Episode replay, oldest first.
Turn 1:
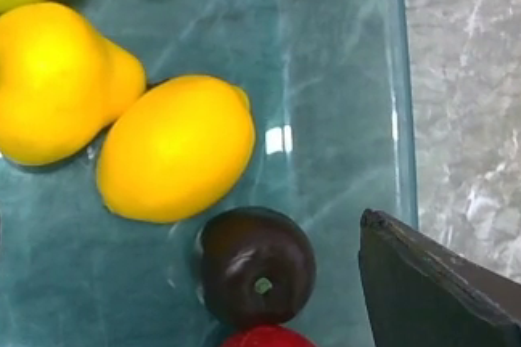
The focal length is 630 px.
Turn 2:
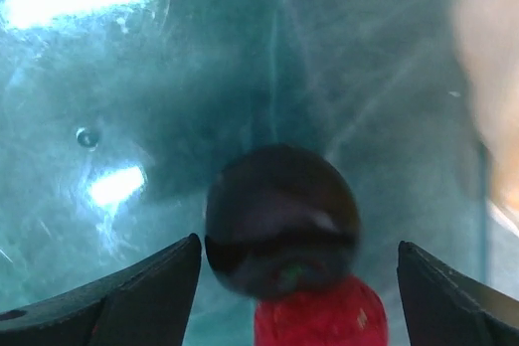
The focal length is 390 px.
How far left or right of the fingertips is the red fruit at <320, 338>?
Right 9 millimetres
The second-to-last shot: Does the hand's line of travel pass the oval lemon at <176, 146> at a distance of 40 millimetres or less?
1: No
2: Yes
1
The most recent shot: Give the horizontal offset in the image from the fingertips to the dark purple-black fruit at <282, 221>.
Left 5 millimetres
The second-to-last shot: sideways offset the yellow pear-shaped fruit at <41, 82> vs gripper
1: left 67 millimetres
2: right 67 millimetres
1
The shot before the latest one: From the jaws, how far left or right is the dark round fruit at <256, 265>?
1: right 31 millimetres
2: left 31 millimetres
1
